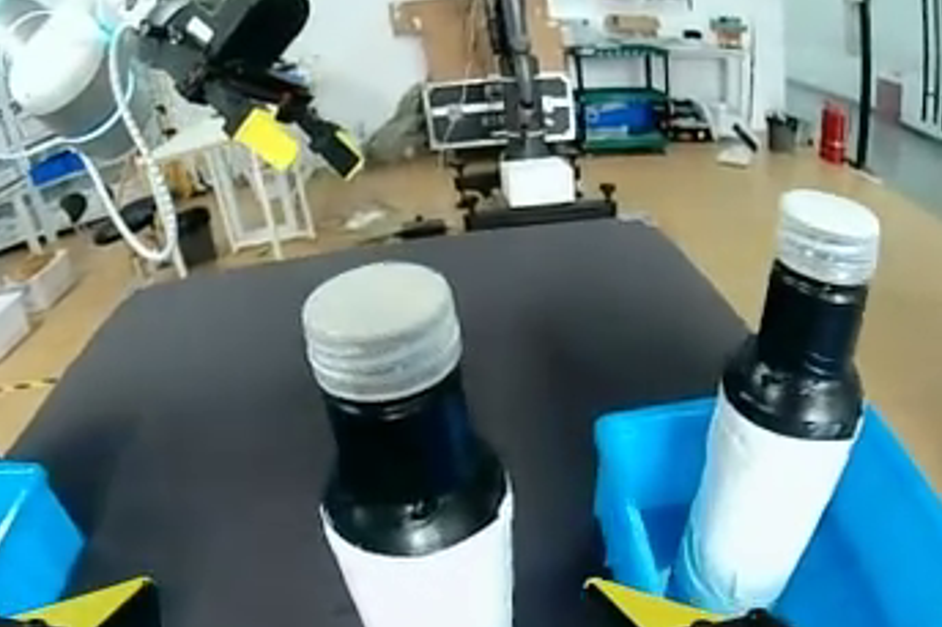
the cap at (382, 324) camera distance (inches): 5.5
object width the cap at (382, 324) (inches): 1.5
